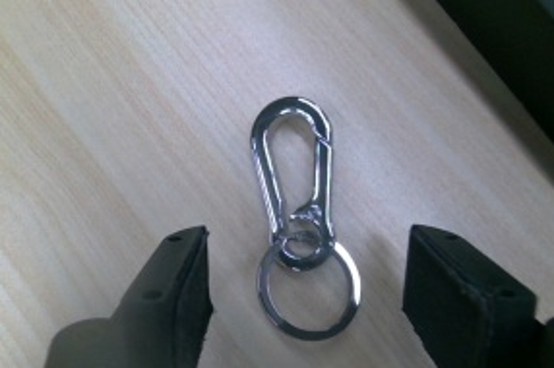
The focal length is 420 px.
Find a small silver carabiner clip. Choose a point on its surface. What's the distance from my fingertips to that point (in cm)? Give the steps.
Where the fingertips would meet: pixel (303, 256), depth ≈ 11.2 cm
Small silver carabiner clip: pixel (312, 214), depth ≈ 12.3 cm
Ahead = object depth − fingertip depth = 12.3 − 11.2 = 1.1 cm
Right of the fingertips ≈ 0.3 cm
Down from the fingertips ≈ -1.2 cm
Straight-line distance = √(ahead² + right² + down²) = √(1.1² + 0.3² + (-1.2)²) = 1.7 cm
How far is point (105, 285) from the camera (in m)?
0.13
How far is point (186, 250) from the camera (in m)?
0.09
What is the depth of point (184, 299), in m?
0.08
